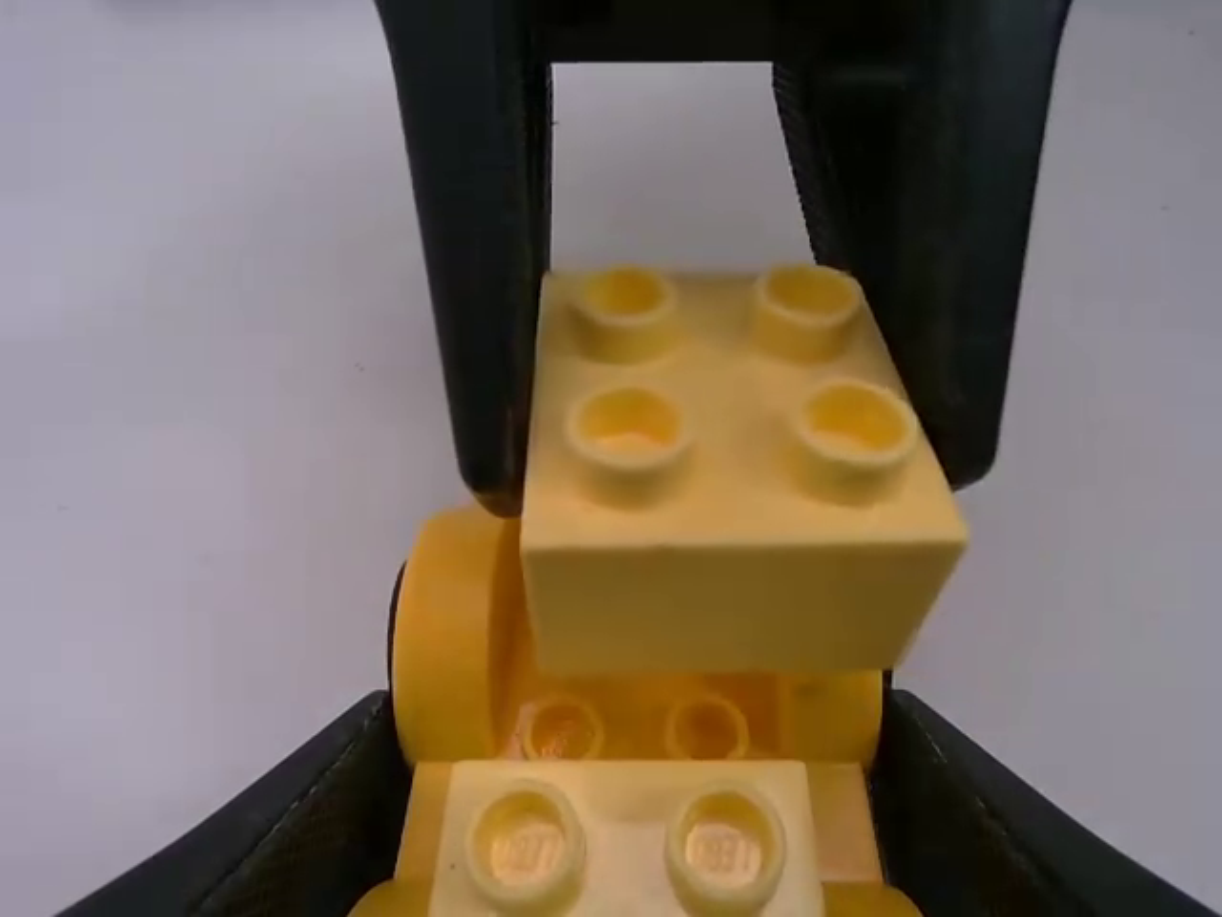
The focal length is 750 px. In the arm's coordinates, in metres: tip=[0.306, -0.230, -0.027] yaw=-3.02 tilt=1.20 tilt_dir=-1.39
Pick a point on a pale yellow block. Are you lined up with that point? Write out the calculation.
Pale yellow block: at (596, 839)
Where the gripper would land, going straight down: (631, 736)
Offset right in the picture ~ 0.001 m
Offset up in the picture ~ -0.020 m
Picture right, in the arm's axes = (cos(yaw), sin(yaw)) = (cos(-3.02), sin(-3.02)) = (-0.993, -0.121)
Picture up, in the arm's axes = (-sin(yaw), cos(yaw)) = (0.121, -0.993)
Move = offset right * picture right + offset up * picture up = 0.001 * (-0.993, -0.121) + (-0.020) * (0.121, -0.993) = (-0.003, 0.020) m
Goal = tip + move = (0.306, -0.230) + (-0.003, 0.020) = (0.303, -0.210) m
Distance to move = sqrt((-0.003)**2 + 0.020**2) = 0.02022 m
Lined up (within 0.02 m)? 0.02022 >= 0.02, so no
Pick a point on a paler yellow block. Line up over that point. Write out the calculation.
Paler yellow block: at (739, 505)
Where the gripper would land, going straight down: (631, 736)
Offset right in the picture ~ 0.015 m
Offset up in the picture ~ -0.002 m
Picture right, in the arm's axes = (cos(yaw), sin(yaw)) = (cos(-3.02), sin(-3.02)) = (-0.993, -0.121)
Picture up, in the arm's axes = (-sin(yaw), cos(yaw)) = (0.121, -0.993)
Move = offset right * picture right + offset up * picture up = 0.015 * (-0.993, -0.121) + (-0.002) * (0.121, -0.993) = (-0.015, 0.000) m
Goal = tip + move = (0.306, -0.230) + (-0.015, 0.000) = (0.291, -0.230) m
Distance to move = sqrt((-0.015)**2 + 0.000**2) = 0.015 m
Lined up to begin with (within 0.02 m)? 0.015 < 0.02, so yes
